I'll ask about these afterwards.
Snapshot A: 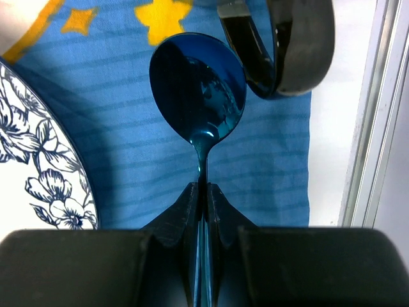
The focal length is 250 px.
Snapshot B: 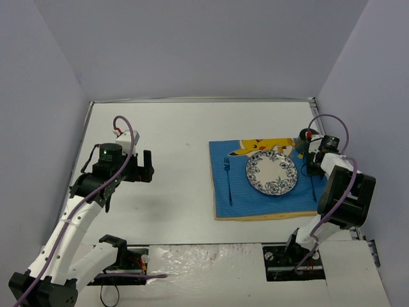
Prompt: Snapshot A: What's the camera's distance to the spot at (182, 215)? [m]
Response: I'd estimate 0.094 meters.

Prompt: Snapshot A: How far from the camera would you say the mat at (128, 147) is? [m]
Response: Estimated at 0.139 meters.

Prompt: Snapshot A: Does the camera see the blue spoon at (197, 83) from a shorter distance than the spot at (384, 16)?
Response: Yes.

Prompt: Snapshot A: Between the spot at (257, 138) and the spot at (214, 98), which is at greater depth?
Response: The spot at (257, 138) lies farther out.

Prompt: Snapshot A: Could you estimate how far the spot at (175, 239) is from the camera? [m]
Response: It's 0.071 meters away.

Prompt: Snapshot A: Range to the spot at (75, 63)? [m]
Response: Estimated at 0.122 meters.

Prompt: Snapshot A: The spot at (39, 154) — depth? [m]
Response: It's about 0.127 meters away.

